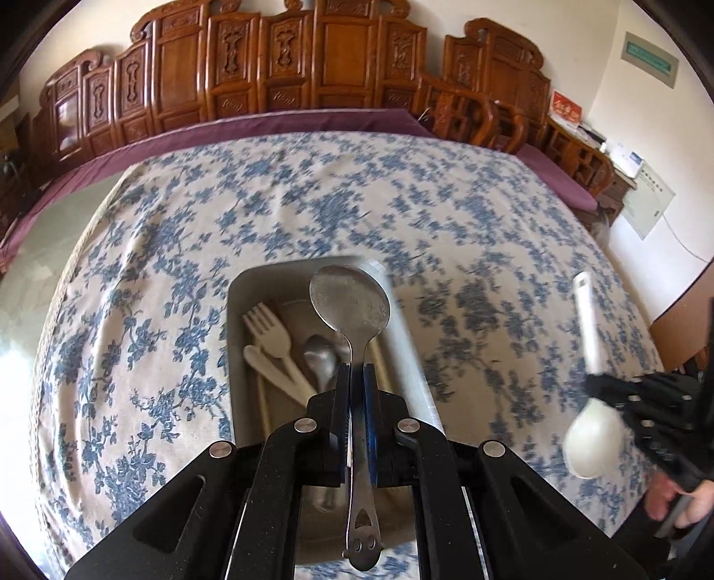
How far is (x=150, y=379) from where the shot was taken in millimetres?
189

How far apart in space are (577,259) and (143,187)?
0.778 meters

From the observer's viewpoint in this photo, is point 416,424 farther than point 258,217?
No

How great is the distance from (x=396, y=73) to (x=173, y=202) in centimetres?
109.0

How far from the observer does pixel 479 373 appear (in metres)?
0.232

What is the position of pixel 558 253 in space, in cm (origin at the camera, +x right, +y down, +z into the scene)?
(33.9, -8.4, 36.4)

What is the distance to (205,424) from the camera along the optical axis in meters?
0.179

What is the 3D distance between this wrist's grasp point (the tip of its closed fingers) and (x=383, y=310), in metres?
0.038

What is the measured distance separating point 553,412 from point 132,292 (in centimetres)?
47.0

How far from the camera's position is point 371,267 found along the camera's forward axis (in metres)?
0.219

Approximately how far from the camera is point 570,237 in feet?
1.333

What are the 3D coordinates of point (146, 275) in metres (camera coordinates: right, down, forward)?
(-0.245, -0.033, 0.250)

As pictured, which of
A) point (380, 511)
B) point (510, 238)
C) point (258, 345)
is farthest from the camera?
point (510, 238)

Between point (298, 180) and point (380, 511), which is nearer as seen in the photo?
point (380, 511)

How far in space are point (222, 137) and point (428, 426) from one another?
1003 mm

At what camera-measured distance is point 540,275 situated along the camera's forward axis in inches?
12.68

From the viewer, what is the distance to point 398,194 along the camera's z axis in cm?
37.8

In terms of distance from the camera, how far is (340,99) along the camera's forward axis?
0.918m

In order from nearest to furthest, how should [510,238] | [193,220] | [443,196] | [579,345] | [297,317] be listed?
1. [297,317]
2. [579,345]
3. [193,220]
4. [510,238]
5. [443,196]

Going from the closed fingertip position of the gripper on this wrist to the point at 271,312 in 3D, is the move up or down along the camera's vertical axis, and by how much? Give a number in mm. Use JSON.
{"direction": "up", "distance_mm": 27}

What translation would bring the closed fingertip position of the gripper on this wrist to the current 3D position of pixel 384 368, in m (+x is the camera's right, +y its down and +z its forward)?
(0.023, 0.019, 0.091)

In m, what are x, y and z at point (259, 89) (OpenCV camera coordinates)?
(-0.395, -0.872, 0.809)

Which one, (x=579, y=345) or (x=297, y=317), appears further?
(x=579, y=345)

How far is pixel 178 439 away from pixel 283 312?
148 mm

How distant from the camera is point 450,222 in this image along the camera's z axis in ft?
1.165

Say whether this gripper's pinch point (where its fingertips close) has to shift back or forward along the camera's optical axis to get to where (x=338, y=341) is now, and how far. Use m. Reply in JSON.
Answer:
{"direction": "forward", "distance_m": 0.104}

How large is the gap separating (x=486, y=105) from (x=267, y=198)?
68.2 cm
